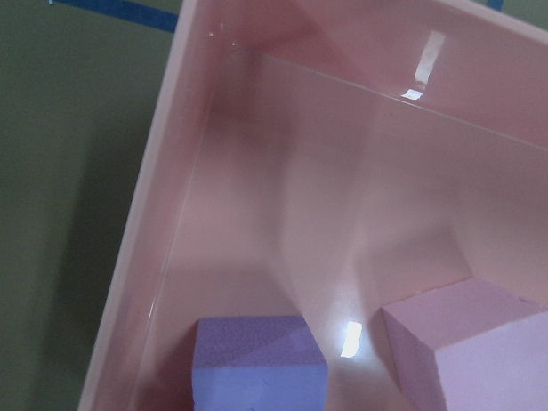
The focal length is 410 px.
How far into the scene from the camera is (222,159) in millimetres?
231

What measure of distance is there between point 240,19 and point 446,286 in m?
0.19

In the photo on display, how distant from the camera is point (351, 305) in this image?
0.25 meters

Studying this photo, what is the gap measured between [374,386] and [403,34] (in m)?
0.20

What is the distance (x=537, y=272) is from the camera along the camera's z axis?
0.871ft

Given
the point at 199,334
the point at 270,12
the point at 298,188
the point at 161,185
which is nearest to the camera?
the point at 161,185

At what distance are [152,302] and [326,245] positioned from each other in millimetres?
106

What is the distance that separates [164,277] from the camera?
23.4cm

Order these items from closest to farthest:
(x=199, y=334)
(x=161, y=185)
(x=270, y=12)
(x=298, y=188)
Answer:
(x=161, y=185)
(x=270, y=12)
(x=199, y=334)
(x=298, y=188)

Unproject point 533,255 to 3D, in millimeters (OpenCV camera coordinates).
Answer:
(165, 32, 264)

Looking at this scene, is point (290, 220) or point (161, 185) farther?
point (290, 220)

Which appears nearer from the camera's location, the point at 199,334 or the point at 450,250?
the point at 199,334

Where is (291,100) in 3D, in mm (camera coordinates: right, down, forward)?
(10, -59, 233)

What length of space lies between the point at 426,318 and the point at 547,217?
0.11m

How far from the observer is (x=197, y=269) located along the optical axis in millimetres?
236

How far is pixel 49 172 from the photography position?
221 millimetres

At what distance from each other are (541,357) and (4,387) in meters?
0.28

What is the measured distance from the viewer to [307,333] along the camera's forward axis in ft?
0.73

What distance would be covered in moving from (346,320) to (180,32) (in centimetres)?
18.9

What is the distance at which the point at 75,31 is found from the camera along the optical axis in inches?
8.47

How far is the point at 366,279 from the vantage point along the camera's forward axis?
0.25 meters

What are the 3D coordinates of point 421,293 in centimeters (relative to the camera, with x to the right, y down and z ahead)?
(9.1, 5.4, 25.5)

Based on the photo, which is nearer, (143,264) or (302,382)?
(143,264)
